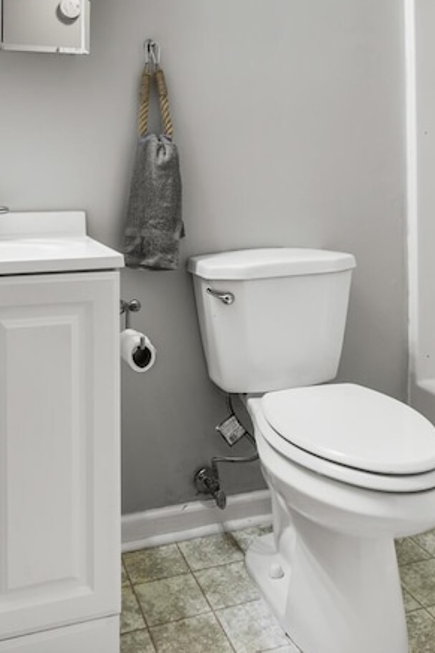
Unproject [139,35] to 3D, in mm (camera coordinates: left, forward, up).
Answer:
(201, 1748, 748)

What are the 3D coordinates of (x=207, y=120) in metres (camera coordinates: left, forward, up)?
(0.03, 1.86, 0.55)

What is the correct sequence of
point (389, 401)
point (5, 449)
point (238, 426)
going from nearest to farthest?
1. point (5, 449)
2. point (389, 401)
3. point (238, 426)

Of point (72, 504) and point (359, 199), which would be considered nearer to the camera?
point (72, 504)

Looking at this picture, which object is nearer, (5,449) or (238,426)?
(5,449)

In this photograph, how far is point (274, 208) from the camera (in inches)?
78.0

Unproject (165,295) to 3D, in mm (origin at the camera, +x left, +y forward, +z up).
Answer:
(137, 1912, 90)

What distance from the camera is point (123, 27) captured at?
1.73 meters

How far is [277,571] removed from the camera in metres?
1.81

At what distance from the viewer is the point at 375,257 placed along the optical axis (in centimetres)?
213

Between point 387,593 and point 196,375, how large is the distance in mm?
693

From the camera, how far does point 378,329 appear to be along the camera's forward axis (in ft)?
7.15

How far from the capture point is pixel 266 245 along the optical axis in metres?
1.99

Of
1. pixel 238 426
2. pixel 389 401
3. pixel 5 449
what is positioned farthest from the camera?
pixel 238 426

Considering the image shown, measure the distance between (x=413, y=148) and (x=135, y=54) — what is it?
0.88m

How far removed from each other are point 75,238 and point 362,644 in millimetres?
1040

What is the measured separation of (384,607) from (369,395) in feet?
1.37

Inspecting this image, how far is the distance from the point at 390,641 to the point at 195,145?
3.88ft

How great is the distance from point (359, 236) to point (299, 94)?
1.48 feet

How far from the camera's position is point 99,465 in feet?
4.71

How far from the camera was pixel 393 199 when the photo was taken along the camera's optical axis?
2125 millimetres

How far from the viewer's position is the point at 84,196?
1784mm
